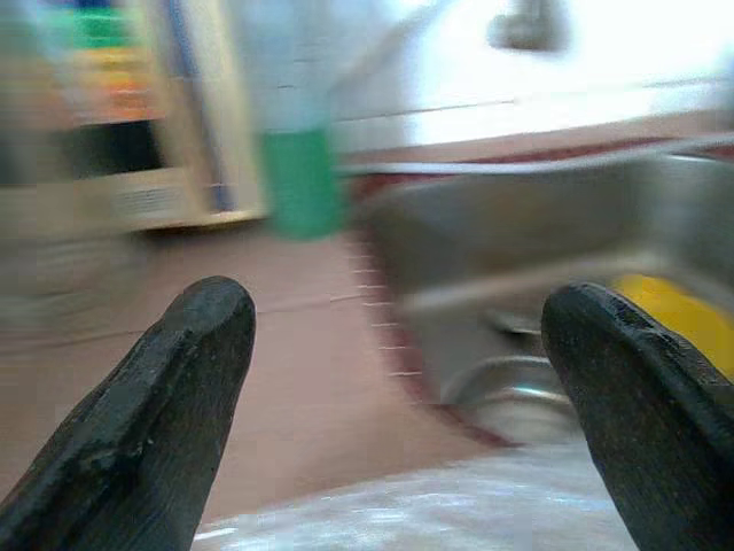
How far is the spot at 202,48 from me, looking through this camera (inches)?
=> 10.6 in.
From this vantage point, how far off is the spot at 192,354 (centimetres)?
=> 7.1 cm.
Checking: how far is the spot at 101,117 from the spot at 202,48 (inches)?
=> 2.9 in.
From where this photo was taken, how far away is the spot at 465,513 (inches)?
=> 5.6 in.
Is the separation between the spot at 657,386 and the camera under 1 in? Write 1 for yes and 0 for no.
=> 0
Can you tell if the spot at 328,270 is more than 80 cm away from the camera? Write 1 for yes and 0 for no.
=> 0
